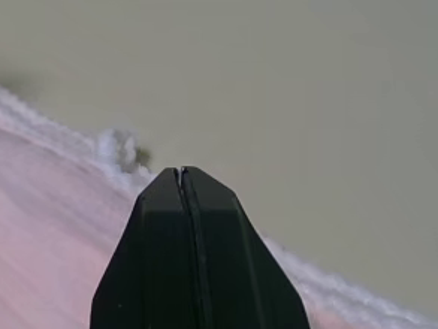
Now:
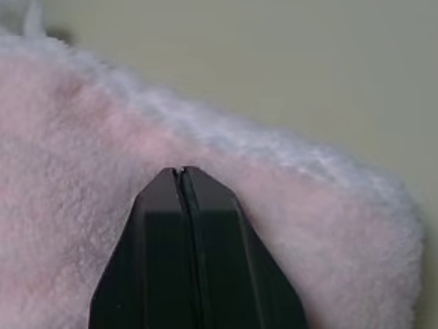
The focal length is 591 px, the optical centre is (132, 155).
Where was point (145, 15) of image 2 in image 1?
[275, 209]
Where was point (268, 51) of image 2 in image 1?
[356, 237]
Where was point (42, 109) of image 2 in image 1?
hidden
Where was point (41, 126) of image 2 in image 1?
hidden
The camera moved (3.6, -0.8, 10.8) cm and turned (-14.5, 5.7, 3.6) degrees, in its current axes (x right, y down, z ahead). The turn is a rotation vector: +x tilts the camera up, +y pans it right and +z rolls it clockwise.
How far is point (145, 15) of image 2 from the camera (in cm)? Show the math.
Match in image 1: (275, 209)
Lens distortion: small
Without the rotation = (275, 209) rotated by (14.5, -5.7, -3.6) degrees = (213, 52)
Parallax in x = 213 − 145 = 68 px
Pixels from centre = 213 − 132 = 81 px
Depth = (focal length × move right − pixels from centre × move ahead) / parallax = (591 × 3.6 − 81 × 10.8) / 68 = (2127.6 − 874.8) / 68 = 1252.8 / 68 = 18.4 cm
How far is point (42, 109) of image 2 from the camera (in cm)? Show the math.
Match in image 1: hidden, so can't triangulate
Depth ≈ 13.6 cm
